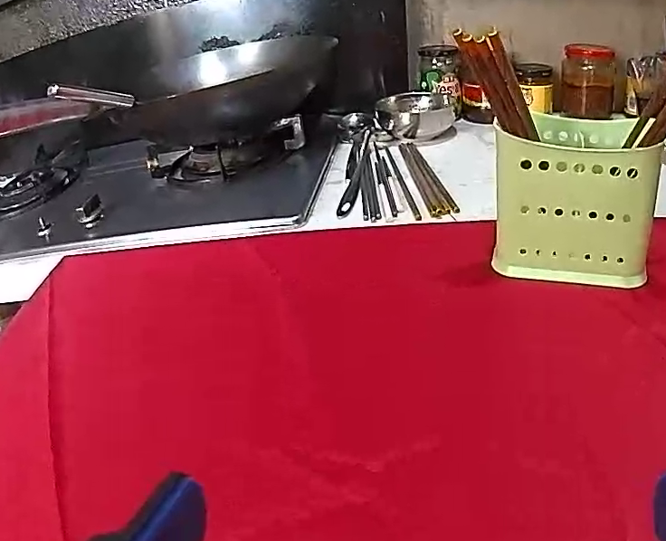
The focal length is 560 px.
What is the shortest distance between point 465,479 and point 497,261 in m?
0.236

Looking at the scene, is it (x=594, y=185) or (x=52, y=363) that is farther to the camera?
(x=52, y=363)

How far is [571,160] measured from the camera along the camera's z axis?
0.405m

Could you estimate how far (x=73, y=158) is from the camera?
3.031 feet

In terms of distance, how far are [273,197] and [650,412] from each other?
497mm

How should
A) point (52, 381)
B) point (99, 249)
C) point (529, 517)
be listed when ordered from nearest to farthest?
point (529, 517) < point (52, 381) < point (99, 249)

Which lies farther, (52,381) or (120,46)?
(120,46)

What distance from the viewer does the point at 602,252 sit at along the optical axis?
43.6 centimetres

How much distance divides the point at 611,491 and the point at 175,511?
10.74 inches

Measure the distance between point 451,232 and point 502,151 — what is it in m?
0.145

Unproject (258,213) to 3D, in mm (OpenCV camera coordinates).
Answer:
(-88, -67, 650)

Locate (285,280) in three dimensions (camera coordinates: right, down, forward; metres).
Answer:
(-0.045, 0.009, 0.523)

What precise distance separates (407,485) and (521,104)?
27.9 centimetres

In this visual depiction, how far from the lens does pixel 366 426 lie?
356 millimetres

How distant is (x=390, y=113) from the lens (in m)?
0.814

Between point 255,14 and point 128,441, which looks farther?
point 255,14

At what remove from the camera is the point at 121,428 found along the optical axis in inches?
15.25

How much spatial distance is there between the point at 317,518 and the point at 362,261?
0.921 ft

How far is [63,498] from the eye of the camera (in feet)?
1.094

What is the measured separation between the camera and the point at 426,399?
0.368 metres

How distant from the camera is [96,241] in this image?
0.671m

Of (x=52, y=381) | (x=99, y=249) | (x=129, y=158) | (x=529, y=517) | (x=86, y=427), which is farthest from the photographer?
(x=129, y=158)

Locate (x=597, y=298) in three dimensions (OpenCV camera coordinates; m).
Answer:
(0.222, 0.022, 0.433)
